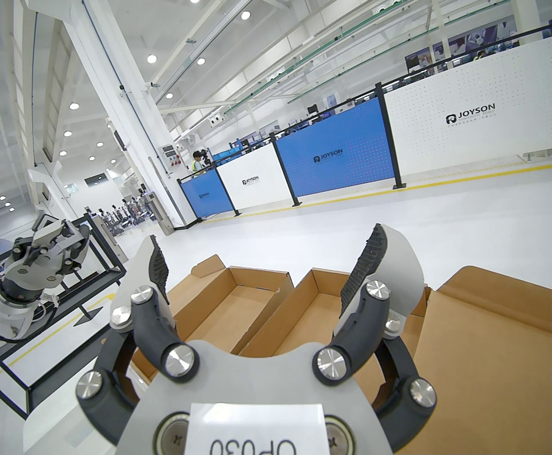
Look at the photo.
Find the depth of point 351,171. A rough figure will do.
257cm

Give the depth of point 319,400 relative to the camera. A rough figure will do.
5cm

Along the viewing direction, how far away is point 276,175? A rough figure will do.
312cm

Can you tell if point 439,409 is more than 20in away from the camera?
no

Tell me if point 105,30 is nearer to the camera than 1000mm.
no

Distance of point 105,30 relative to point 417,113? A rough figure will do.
419cm

